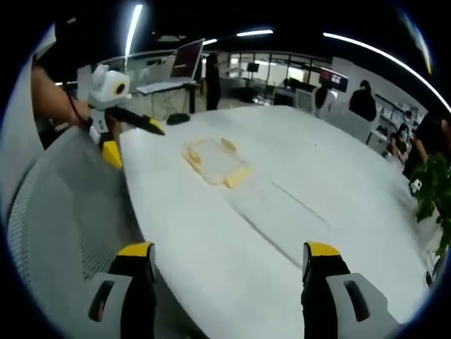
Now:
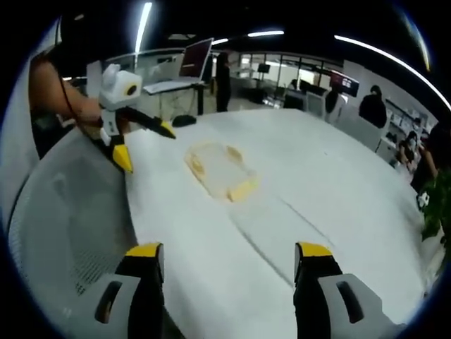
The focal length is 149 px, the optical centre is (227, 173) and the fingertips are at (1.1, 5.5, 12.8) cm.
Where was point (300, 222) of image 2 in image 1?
[298, 208]
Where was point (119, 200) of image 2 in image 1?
[120, 192]
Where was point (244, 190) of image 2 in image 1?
[240, 177]
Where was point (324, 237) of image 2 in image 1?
[324, 222]
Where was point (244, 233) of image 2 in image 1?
[243, 215]
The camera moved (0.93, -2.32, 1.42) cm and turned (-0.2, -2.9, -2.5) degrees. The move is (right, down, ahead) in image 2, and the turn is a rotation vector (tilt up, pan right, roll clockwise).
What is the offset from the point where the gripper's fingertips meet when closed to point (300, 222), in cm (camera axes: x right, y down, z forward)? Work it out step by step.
In image 1: (298, 208)
Lens distortion: too large to triangulate
Depth ~ 23.5 cm
Right of the camera ~ 13.2 cm
Down from the camera ~ 8.9 cm
Offset = (right, down, depth) - fingertips = (13.2, 8.9, 23.5) - (1.1, 5.5, 12.8) = (12.1, 3.4, 10.7) cm
If I closed now, would that point be between the fingertips? no
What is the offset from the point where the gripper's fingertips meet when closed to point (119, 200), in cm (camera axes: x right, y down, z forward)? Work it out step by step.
In image 1: (120, 192)
Lens distortion: too large to triangulate
Depth ~ 24.3 cm
Right of the camera ~ -21.9 cm
Down from the camera ~ 5.6 cm
Offset = (right, down, depth) - fingertips = (-21.9, 5.6, 24.3) - (1.1, 5.5, 12.8) = (-23.0, 0.1, 11.5) cm
If I closed now, would that point be between the fingertips? no
